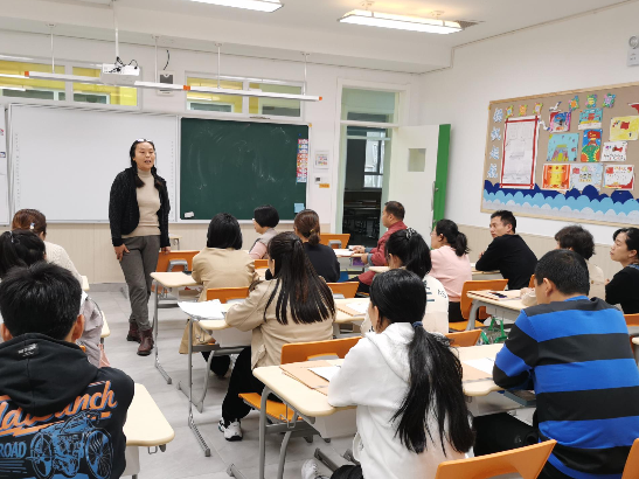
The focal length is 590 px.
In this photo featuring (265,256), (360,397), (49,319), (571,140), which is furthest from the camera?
(571,140)

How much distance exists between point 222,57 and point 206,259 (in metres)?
4.51

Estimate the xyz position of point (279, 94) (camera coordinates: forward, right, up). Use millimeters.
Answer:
(7581, -510, 1837)

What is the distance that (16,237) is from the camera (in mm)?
2463

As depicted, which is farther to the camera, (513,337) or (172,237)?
(172,237)

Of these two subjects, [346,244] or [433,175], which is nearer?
[346,244]

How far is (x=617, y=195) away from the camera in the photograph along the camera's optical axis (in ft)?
19.8

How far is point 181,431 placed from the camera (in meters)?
3.37

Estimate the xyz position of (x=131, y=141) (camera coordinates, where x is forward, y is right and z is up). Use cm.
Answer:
(720, -230, 119)

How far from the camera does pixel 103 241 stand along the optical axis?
7.24 meters

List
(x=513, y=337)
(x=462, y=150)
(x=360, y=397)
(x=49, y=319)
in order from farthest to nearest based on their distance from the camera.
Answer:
(x=462, y=150) > (x=513, y=337) > (x=360, y=397) > (x=49, y=319)

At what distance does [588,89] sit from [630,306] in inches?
129

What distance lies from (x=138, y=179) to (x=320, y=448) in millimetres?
2829

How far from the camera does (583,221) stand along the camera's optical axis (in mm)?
6358

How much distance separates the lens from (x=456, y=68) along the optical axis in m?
8.25

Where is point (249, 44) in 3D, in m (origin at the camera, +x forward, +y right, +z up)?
(7.18, -0.85, 2.33)

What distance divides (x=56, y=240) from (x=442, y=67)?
556cm

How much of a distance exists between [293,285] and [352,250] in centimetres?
338

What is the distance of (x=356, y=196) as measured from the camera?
922cm

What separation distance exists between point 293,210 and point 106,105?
9.21 feet

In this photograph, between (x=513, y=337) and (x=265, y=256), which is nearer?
(x=513, y=337)

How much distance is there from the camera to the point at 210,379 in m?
4.27

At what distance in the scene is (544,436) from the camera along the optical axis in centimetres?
202
